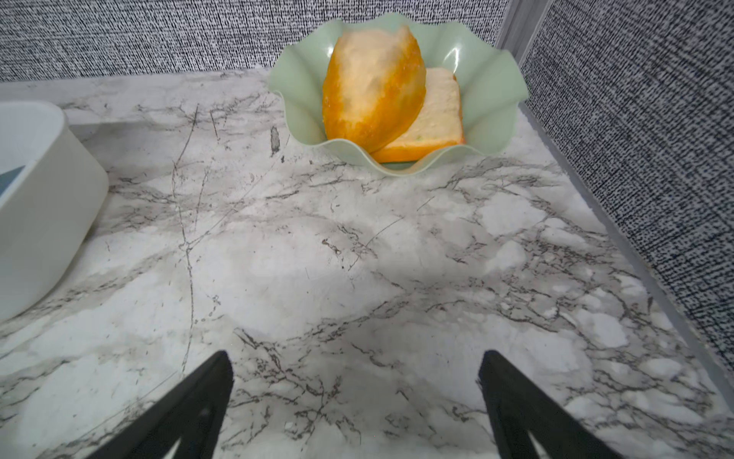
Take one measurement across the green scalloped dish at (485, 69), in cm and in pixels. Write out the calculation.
Actual size ≈ 21.6 cm
Edges: (269, 76), (516, 112)
Apparent size = √((516 - 269)² + (112 - 76)²) = 250 px
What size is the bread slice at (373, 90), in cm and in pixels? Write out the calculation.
Actual size ≈ 9.8 cm
Edges: (372, 151), (375, 29)
Apparent size = √((375 - 372)² + (151 - 29)²) = 122 px
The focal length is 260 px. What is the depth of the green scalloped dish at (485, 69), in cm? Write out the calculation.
Depth = focal length · actual size / apparent size = 260 · 21.6 / 250 = 22.5 cm
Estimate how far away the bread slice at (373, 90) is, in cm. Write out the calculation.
Depth = focal length · actual size / apparent size = 260 · 9.8 / 122 = 20.9 cm
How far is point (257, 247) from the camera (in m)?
0.210
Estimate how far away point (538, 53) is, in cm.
36.8
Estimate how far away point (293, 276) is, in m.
0.197
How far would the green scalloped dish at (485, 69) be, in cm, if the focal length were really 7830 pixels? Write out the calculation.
Depth = focal length · actual size / apparent size = 7830 · 21.6 / 250 = 676.5 cm
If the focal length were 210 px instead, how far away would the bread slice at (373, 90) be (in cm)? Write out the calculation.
Depth = focal length · actual size / apparent size = 210 · 9.8 / 122 = 16.9 cm
